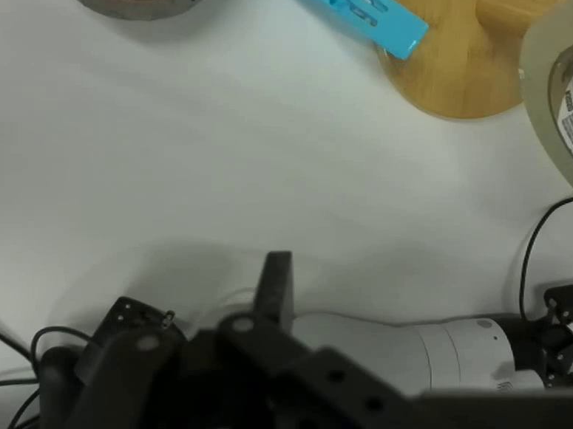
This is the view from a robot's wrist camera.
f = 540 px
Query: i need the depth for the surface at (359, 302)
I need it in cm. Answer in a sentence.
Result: The surface at (359, 302) lies at roughly 48.0 cm from the camera.
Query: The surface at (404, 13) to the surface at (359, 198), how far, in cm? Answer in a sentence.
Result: In the real scene, the surface at (404, 13) and the surface at (359, 198) are separated by 17.3 cm, point to point.
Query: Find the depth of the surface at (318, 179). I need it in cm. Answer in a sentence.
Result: The surface at (318, 179) appears at a camera distance of 41.1 cm.
